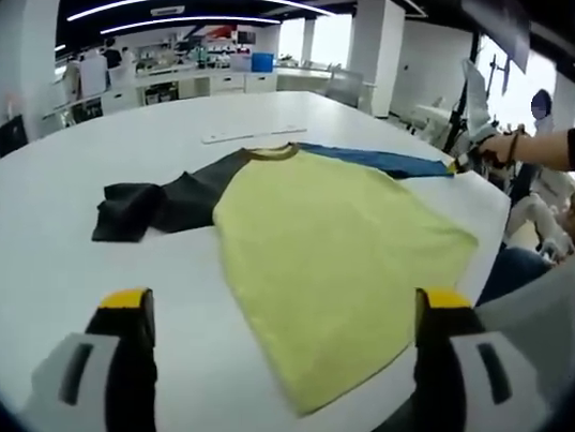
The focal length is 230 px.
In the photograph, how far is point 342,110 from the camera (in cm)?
87.5

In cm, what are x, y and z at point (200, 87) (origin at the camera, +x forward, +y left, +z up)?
(229.6, 106.3, 155.2)

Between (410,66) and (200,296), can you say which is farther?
(410,66)

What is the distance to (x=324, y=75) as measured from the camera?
2776 mm

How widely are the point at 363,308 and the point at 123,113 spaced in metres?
1.09

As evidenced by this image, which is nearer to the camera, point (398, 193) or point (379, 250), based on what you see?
point (379, 250)

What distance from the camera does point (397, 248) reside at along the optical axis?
281 mm

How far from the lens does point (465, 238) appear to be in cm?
30.1

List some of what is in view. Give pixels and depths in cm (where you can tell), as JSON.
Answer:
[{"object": "shirt", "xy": [337, 256], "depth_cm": 26.4}, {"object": "table", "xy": [27, 256]}]

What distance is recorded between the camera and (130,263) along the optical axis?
0.22 metres

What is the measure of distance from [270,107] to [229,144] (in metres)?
0.39

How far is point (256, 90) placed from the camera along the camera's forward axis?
2254 millimetres

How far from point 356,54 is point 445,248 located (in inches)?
194.75

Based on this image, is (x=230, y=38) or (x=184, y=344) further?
(x=230, y=38)

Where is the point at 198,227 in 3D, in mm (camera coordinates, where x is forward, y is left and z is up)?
(280, 116, -17)

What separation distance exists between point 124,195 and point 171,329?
0.20 metres

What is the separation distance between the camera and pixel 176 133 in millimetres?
529

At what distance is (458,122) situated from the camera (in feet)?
2.29
